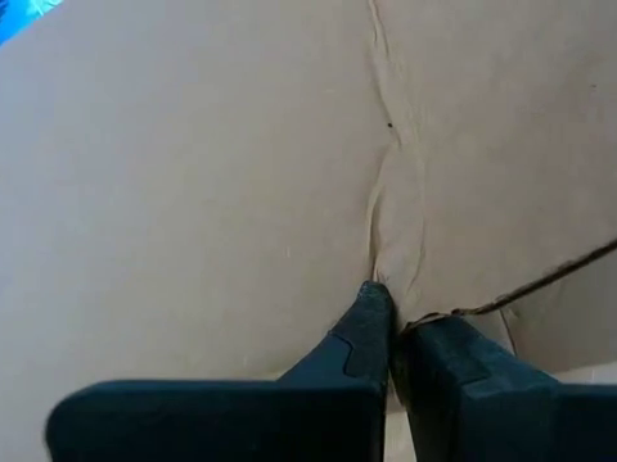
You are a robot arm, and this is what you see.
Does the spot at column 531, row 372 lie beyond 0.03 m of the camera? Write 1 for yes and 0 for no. 1
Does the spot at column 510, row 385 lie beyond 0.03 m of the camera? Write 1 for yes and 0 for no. 1
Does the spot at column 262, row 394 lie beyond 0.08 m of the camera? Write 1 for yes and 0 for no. 0
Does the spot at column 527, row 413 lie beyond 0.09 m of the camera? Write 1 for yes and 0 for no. 0
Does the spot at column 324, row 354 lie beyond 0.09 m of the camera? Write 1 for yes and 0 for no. 0
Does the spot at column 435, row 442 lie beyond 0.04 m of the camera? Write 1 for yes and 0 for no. 1
